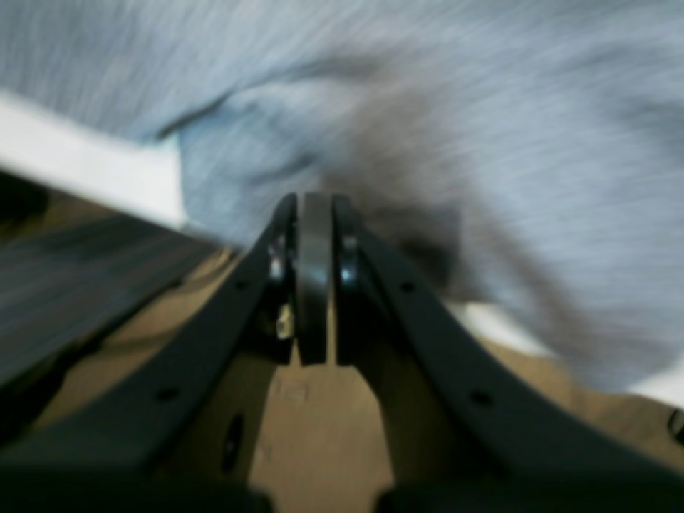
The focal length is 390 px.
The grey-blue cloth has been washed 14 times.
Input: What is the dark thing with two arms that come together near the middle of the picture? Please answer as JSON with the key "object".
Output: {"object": "gripper"}
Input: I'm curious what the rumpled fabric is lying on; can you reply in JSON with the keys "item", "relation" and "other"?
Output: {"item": "grey-blue fabric", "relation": "on", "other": "white surface"}
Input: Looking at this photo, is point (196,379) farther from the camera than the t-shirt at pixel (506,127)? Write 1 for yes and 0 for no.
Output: 0
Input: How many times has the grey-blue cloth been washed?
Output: It has been washed 14 times.
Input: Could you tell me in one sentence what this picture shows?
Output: A blurry close-up shows a dark two-fingered gripper pointing at a rumpled grey-blue cloth that lies over a white surface, with a brownish area below.
